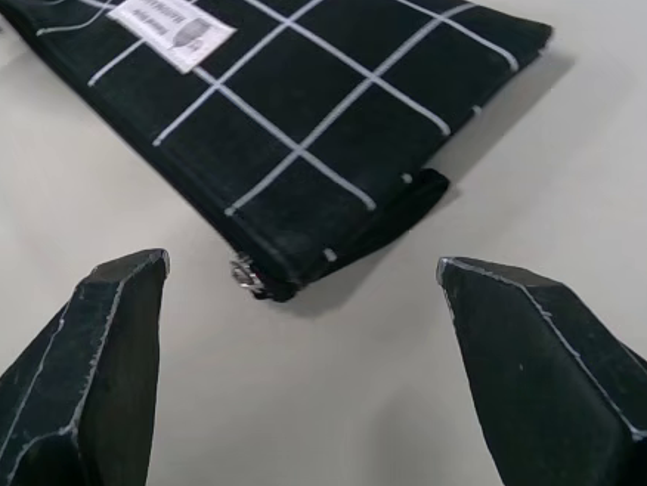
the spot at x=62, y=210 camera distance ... 22 cm
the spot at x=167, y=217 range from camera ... 21 cm
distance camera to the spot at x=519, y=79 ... 21 cm
